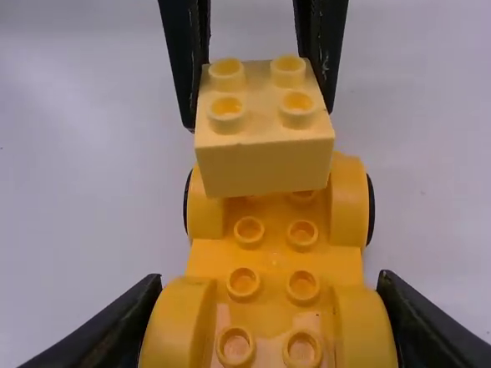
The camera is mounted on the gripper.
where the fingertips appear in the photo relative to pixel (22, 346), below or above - above
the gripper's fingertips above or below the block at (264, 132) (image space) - below
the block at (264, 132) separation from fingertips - 1.9 in
